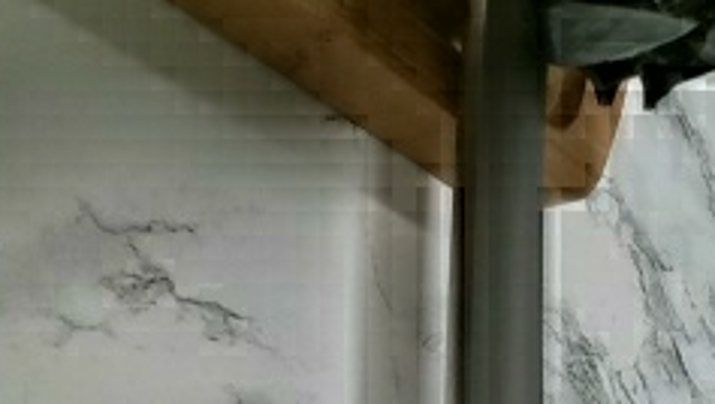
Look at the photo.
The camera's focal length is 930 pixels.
Which is the far one, the spot at pixel (526,188) or the spot at pixel (689,221)?
=> the spot at pixel (689,221)
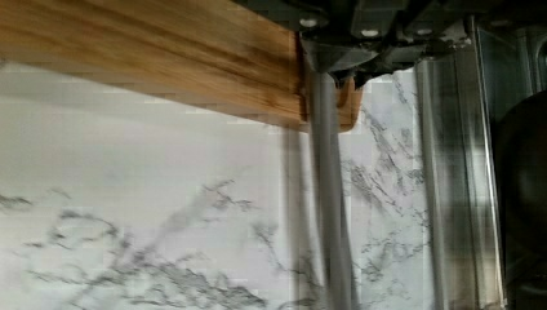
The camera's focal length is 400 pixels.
Which is the far one, the spot at pixel (127,66) or the spot at pixel (467,211)?
=> the spot at pixel (467,211)
